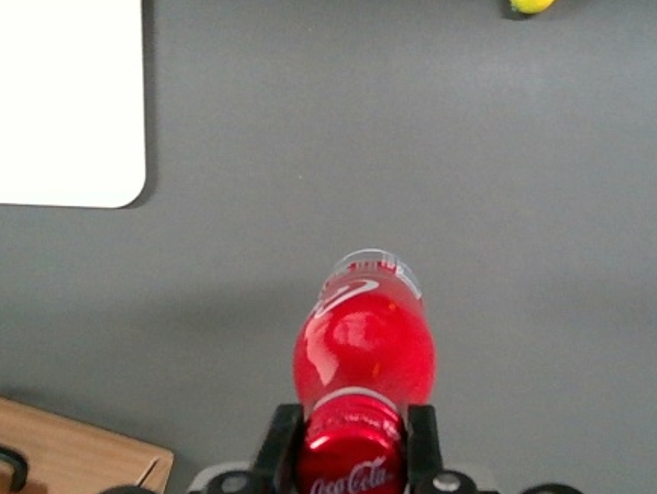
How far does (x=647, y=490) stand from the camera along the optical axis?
637 mm

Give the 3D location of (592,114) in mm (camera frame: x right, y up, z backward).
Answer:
(267, 134, -564)

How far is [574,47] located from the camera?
0.554 metres

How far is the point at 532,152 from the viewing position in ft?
1.887

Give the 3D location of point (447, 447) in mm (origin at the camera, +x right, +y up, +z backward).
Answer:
(132, -222, -639)

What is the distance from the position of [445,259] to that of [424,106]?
0.158 metres

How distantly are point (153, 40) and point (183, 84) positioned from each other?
5.0cm

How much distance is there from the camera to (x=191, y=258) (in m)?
0.615

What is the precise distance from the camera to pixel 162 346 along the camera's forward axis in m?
0.634

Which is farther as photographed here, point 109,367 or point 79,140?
point 109,367

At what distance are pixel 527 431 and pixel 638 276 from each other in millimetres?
208

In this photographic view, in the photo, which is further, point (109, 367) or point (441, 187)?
point (109, 367)

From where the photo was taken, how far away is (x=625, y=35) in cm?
54.9

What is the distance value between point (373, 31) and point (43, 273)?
0.416 m

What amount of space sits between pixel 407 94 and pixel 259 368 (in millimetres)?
325

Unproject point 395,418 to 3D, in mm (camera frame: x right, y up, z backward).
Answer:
(16, -41, -140)

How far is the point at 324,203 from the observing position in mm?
597

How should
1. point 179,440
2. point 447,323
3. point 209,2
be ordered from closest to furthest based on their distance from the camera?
point 209,2, point 447,323, point 179,440

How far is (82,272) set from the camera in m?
0.624

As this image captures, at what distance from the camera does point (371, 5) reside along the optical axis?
1.833 feet

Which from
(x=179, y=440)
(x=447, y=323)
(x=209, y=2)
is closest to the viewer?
(x=209, y=2)

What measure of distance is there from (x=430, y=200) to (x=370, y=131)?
93 mm
